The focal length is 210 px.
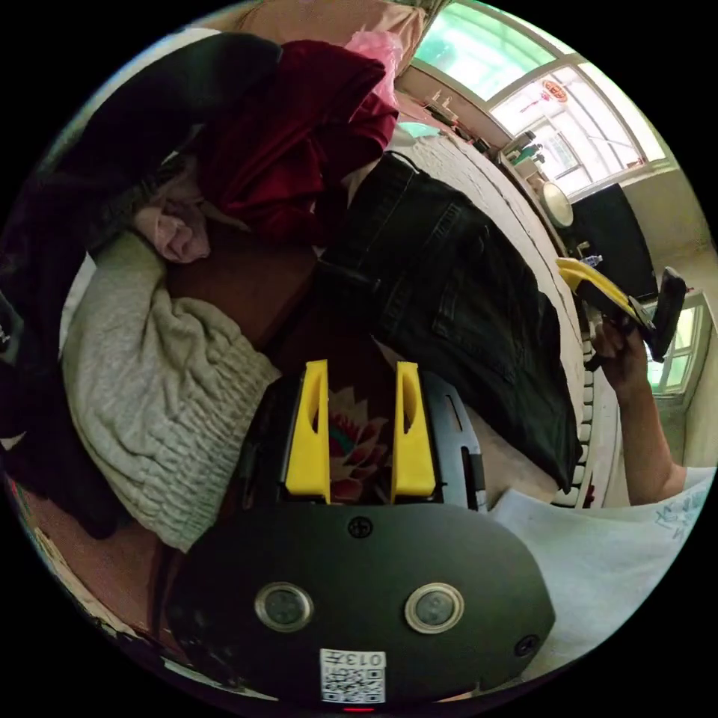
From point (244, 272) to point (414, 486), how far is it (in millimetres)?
284

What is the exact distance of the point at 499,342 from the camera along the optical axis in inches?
10.33

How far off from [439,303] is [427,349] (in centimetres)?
5.5

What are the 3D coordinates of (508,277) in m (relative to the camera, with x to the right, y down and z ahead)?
(0.228, -0.137, 0.263)

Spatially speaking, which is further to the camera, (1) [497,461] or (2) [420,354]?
(1) [497,461]

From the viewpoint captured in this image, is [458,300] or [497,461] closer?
[458,300]

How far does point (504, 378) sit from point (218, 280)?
411mm

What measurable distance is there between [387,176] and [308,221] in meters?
0.116

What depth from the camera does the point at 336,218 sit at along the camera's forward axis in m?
0.264

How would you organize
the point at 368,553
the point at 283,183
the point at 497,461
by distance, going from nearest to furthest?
1. the point at 368,553
2. the point at 283,183
3. the point at 497,461

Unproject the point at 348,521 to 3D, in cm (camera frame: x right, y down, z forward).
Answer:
(-0.3, 4.2, 4.7)

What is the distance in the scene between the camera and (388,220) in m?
0.205

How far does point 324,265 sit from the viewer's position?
0.216 m

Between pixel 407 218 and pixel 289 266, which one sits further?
pixel 289 266

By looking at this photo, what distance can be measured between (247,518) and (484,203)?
690 millimetres

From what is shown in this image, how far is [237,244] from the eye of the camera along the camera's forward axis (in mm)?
225

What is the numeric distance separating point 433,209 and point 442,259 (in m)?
0.067

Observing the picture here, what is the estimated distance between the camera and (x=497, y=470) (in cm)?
29.9

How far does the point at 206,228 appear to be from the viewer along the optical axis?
0.663ft

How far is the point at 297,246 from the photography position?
259 mm

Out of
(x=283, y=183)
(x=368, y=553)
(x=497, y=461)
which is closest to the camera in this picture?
(x=368, y=553)

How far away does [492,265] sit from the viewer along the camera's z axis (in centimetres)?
24.8

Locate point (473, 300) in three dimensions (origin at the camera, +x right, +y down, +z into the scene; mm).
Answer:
(146, -85, 243)
